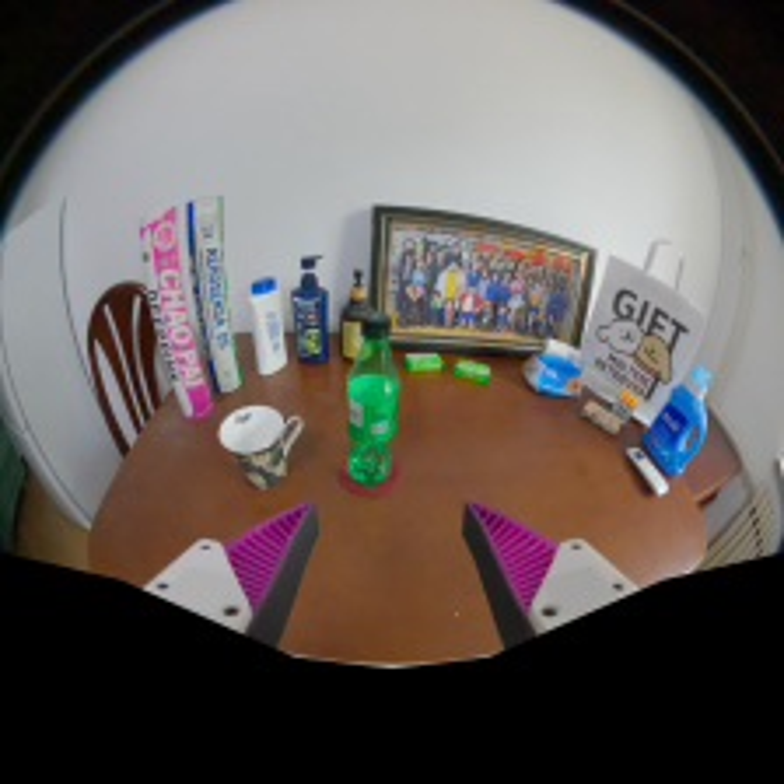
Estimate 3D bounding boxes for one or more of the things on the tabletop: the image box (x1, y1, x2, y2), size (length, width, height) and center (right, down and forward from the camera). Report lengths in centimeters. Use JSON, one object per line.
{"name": "white mug", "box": [217, 406, 304, 490], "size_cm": [14.0, 9.7, 9.2], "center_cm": [-17.5, 7.3, 42.8]}

